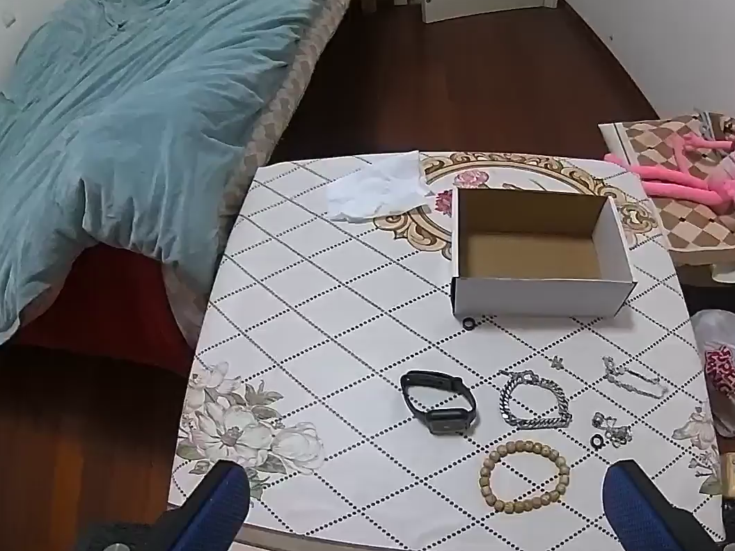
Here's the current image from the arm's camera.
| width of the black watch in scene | 0.067 m. |
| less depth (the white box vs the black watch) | The black watch. |
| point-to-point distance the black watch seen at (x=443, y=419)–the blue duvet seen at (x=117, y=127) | 0.550 m. |
